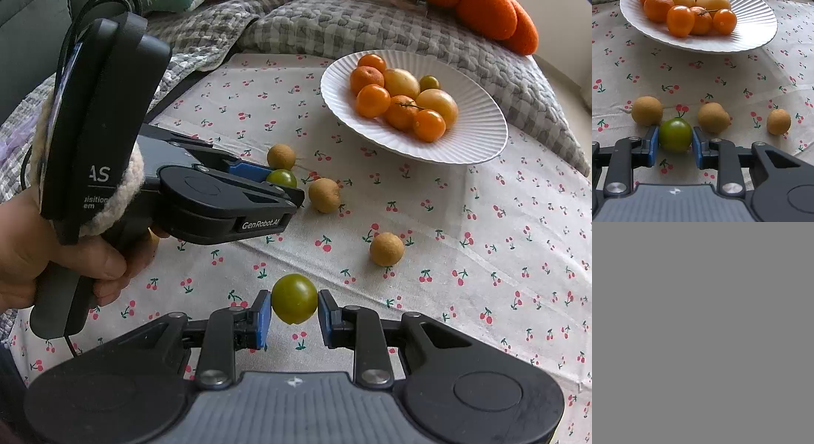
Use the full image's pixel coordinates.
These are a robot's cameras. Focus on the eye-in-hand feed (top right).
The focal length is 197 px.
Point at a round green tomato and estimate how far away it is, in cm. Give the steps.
Pixel: (675, 135)
Edge pixels: (675, 117), (675, 153)
Size in pixels = 153 − 117 = 36 px
True size ≈ 2.8 cm
Depth = focal length × true size ÷ size in pixels = 197 × 2.8 ÷ 36 = 15.3 cm
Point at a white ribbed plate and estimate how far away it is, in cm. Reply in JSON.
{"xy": [757, 16], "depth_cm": 25.1}
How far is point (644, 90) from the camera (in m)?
0.196
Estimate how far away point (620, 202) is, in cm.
5.1
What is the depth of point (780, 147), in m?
0.165
